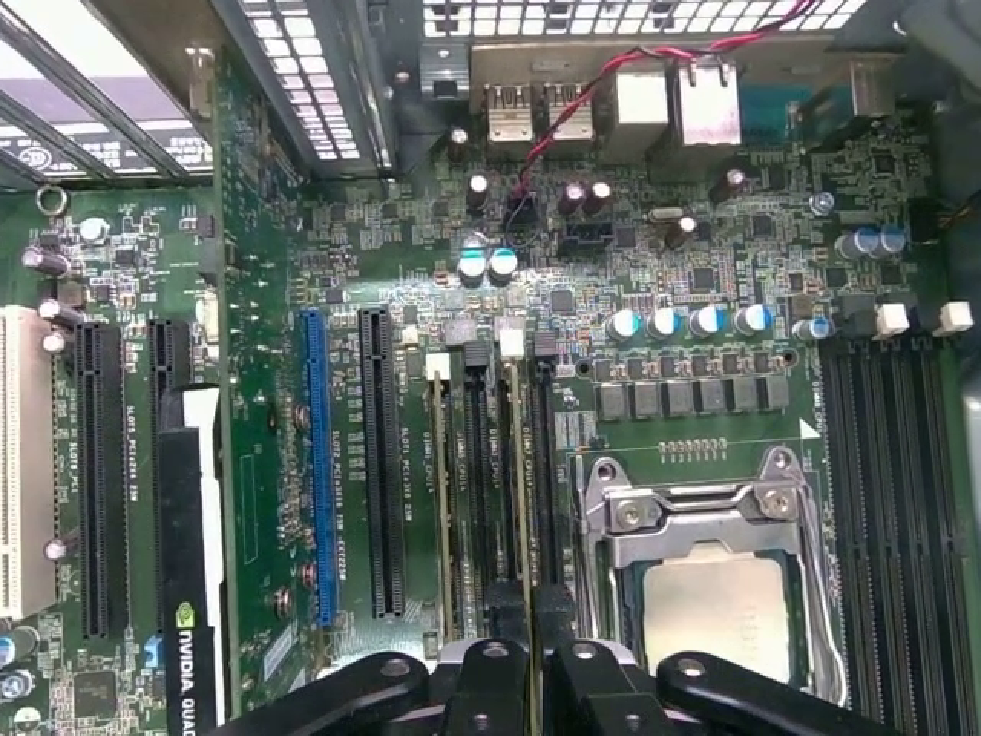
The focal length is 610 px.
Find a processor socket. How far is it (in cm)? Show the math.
Pixel: (721, 606)
Edges: (645, 609), (787, 613)
Size in pixels = √((787 − 645)² + (613 − 609)²) = 142 px
Physical size ≈ 4.3 cm
Distance from the camera = focal length × physical size ÷ size in pixels = 610 × 4.3 ÷ 142 = 18.5 cm
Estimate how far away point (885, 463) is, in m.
0.190
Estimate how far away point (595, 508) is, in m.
0.185
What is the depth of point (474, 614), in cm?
17.8
